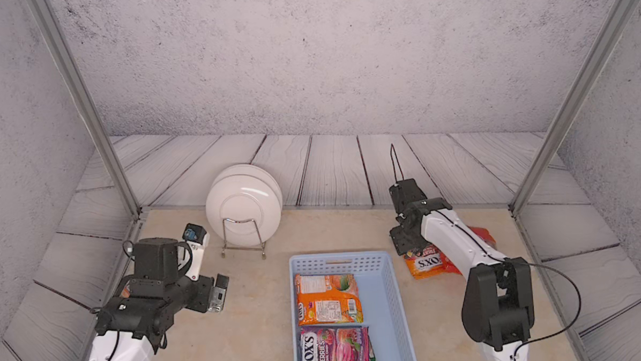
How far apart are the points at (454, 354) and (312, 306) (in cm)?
34.7
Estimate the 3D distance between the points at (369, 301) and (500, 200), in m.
0.585
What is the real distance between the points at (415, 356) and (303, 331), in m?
0.243
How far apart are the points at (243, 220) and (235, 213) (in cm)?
3.5
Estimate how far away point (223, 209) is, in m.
1.039
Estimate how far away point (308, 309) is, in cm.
96.8
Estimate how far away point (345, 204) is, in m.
1.272
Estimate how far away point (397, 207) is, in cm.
89.2
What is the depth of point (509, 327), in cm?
62.8
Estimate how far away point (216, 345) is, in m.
0.951
